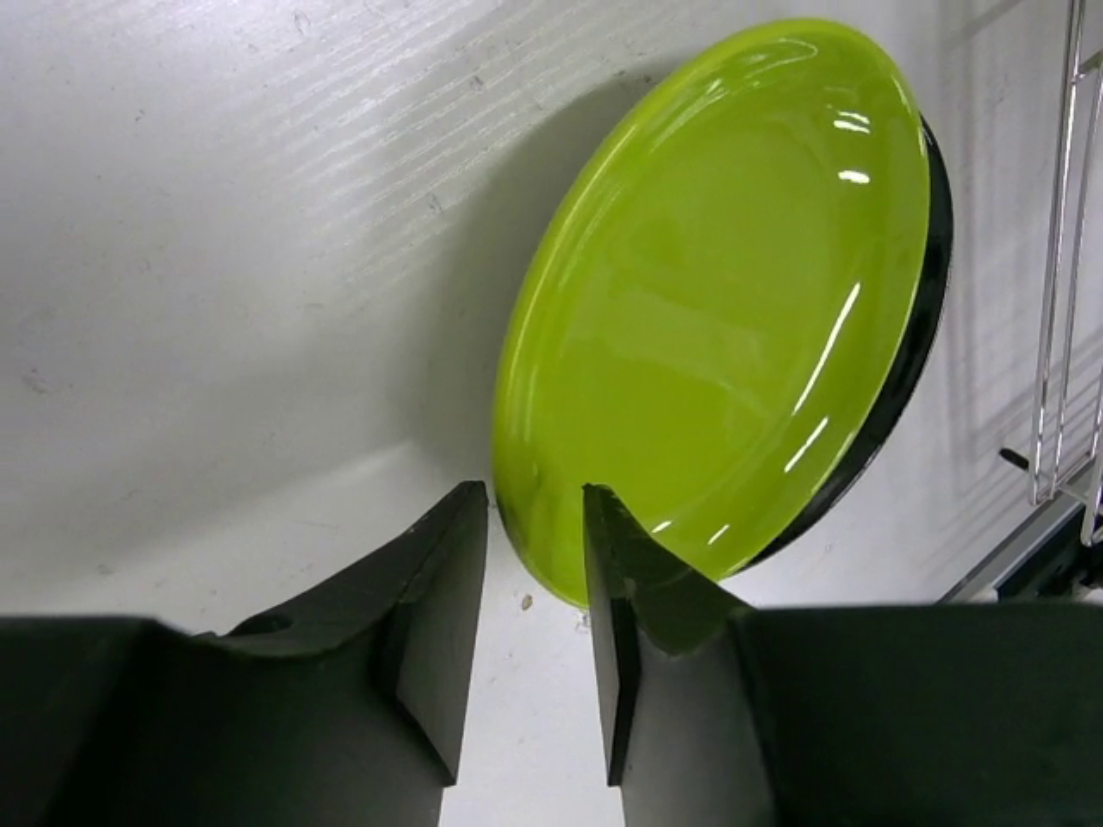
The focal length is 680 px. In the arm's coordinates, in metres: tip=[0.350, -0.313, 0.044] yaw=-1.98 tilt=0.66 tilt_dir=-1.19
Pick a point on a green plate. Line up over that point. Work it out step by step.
Green plate: at (717, 293)
Spot straight below the gripper: (494, 460)
Gap right in the image ≈ 0.069 m
Gap up in the image ≈ 0.031 m
Image right, in the arm's axes = (cos(yaw), sin(yaw)) = (cos(-1.98), sin(-1.98)) = (-0.398, -0.917)
Image up, in the arm's axes = (-sin(yaw), cos(yaw)) = (0.917, -0.398)
Move = gap right × image right + gap up × image up = 0.069 × (-0.398, -0.917) + 0.031 × (0.917, -0.398) = (0.001, -0.076) m
New position = tip + move = (0.350, -0.313) + (0.001, -0.076) = (0.351, -0.389) m
Distance to move = √(0.001² + (-0.076)²) = 0.076 m
Lined up to begin with (within 0.02 m)? 0.076 ≥ 0.02, so no
